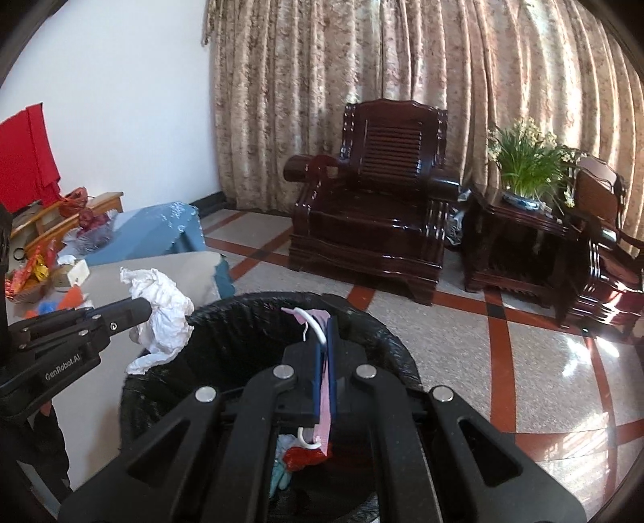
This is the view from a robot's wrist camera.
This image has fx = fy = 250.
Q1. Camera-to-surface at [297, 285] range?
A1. Roughly 1.27 meters

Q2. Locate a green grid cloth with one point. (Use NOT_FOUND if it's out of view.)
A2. NOT_FOUND

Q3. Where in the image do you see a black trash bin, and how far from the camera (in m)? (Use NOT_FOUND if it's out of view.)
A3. [257, 317], 0.35 meters

